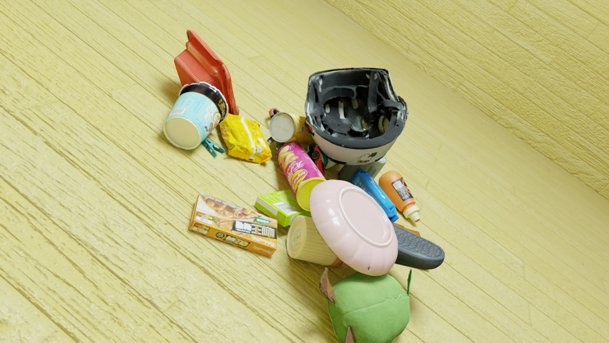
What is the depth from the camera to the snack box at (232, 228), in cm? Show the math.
Edges: (192, 212), (277, 241)
True span parallel to the image plane ≈ 15.7 cm
Span in pixels = √((277 - 192)² + (241 - 212)²) = 90 px
Focal length ≈ 440 px
Distance from the camera = focal length · true span / span in pixels = 440 · 15.7 / 90 = 76.8 cm
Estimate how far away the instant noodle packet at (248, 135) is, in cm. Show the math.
Edges: (219, 123), (270, 158)
True span parallel to the image plane ≈ 13.7 cm
Span in pixels = √((270 - 219)² + (158 - 123)²) = 62 px
Distance from the camera = focal length · true span / span in pixels = 440 · 13.7 / 62 = 97.2 cm
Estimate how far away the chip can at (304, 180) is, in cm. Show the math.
Edges: (279, 148), (309, 210)
True span parallel to the image plane ≈ 14.4 cm
Span in pixels = √((309 - 279)² + (210 - 148)²) = 69 px
Distance from the camera = focal length · true span / span in pixels = 440 · 14.4 / 69 = 91.8 cm
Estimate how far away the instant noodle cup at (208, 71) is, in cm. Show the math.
Edges: (181, 52), (238, 114)
True span parallel to the image plane ≈ 19.0 cm
Span in pixels = √((238 - 181)² + (114 - 52)²) = 84 px
Distance from the camera = focal length · true span / span in pixels = 440 · 19.0 / 84 = 99.5 cm
